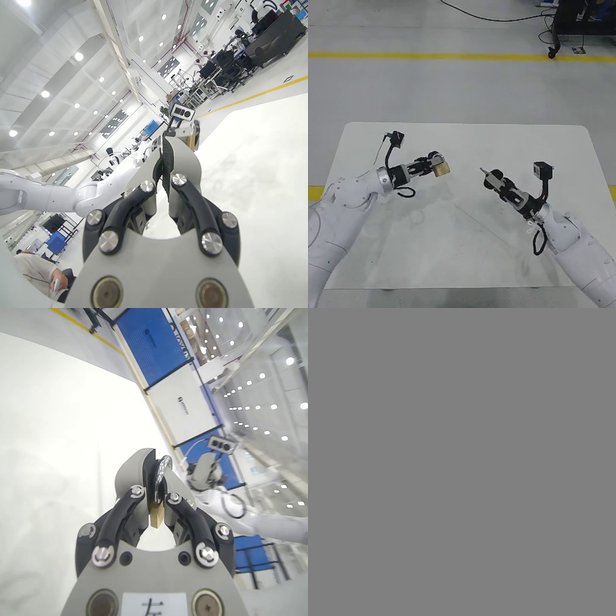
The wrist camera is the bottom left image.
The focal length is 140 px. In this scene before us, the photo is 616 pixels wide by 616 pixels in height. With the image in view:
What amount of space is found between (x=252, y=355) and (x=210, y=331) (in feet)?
6.951

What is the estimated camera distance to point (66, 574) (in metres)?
0.172

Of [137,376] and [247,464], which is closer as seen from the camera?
[137,376]

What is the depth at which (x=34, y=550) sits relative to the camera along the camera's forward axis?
154 mm

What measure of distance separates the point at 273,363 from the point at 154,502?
523.0 cm

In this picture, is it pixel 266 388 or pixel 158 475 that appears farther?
pixel 266 388

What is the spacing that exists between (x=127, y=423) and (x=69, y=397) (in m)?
0.189

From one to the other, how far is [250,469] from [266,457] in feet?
2.258

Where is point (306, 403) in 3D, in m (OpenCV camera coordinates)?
(3.659, -1.419, 2.938)

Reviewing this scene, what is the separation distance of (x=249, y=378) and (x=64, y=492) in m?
6.265

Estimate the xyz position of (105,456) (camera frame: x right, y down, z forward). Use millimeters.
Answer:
(-107, -13, 313)

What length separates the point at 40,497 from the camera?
0.180m

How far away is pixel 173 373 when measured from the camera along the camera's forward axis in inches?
104.71

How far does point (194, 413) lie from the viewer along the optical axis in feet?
9.116

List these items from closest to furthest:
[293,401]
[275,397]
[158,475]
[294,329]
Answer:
[158,475] → [294,329] → [293,401] → [275,397]

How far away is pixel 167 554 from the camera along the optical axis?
0.198 ft

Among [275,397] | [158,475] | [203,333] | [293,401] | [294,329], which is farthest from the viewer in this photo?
[203,333]

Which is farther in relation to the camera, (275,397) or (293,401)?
(275,397)

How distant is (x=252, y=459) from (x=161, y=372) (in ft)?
14.998

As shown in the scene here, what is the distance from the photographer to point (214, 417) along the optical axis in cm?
268.3

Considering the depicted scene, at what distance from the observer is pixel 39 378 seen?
23.4 centimetres

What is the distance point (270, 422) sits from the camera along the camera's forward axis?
4550 mm

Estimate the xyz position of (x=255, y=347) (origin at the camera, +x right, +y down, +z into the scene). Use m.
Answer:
(2.604, -2.931, 3.235)
